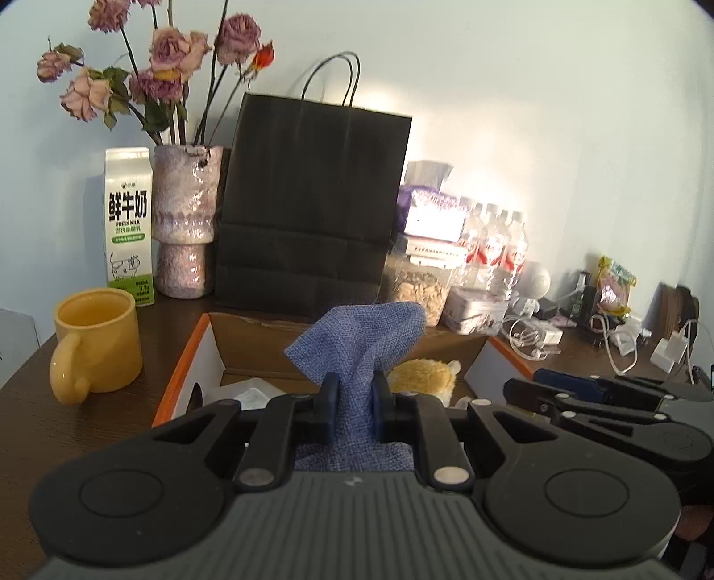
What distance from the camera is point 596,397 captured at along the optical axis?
0.171m

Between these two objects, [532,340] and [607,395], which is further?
[532,340]

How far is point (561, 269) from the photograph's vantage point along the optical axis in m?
0.707

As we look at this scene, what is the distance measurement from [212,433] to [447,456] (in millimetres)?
56

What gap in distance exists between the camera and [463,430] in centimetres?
8.8

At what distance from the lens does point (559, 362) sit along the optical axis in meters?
0.506

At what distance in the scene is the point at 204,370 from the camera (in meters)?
0.268

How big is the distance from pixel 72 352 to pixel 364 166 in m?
0.426

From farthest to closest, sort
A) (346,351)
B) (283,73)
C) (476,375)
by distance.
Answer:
1. (283,73)
2. (476,375)
3. (346,351)

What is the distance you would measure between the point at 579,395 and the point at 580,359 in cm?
45.0

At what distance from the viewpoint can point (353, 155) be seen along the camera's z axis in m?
0.449

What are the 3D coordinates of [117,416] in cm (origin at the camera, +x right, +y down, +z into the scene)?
(-21.8, 10.9, 23.4)

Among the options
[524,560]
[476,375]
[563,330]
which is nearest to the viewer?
[524,560]

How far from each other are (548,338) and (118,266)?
2.415 feet

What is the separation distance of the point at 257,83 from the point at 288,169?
0.199 metres

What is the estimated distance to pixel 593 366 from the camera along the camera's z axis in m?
0.505

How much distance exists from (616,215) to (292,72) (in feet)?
2.816

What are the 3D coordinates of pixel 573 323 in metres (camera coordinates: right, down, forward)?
(0.537, 0.062, 0.693)

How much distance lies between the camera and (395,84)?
505mm

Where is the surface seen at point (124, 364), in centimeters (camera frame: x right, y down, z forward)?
(-22.8, 6.6, 26.8)

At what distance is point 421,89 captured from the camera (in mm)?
514

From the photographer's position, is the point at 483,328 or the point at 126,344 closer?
the point at 126,344
